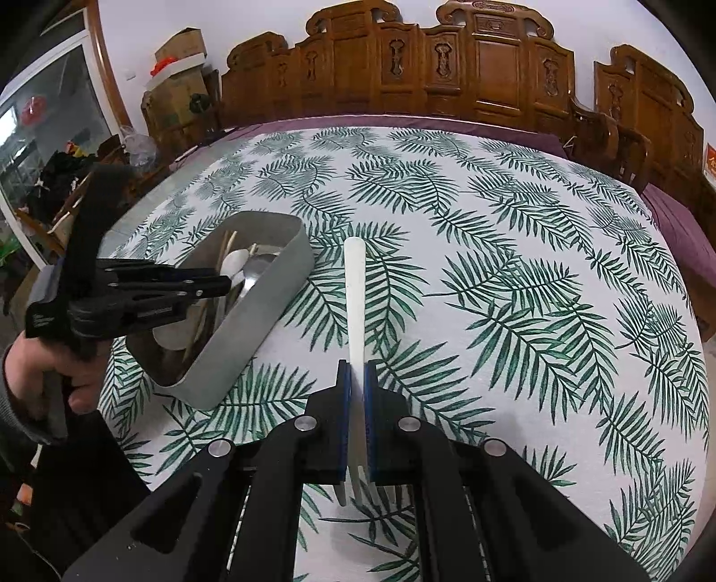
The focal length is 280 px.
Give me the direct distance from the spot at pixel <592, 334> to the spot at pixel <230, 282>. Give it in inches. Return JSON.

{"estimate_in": 13.8}

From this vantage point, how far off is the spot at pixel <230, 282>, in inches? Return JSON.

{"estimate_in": 9.1}

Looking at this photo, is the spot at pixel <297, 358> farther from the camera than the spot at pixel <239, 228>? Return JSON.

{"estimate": false}

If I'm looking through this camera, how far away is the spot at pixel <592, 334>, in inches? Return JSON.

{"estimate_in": 7.7}

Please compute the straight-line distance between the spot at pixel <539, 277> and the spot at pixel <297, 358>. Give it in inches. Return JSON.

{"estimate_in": 10.1}

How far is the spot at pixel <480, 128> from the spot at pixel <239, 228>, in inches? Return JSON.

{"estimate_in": 41.1}

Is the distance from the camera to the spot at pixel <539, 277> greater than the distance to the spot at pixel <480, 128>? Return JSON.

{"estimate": false}

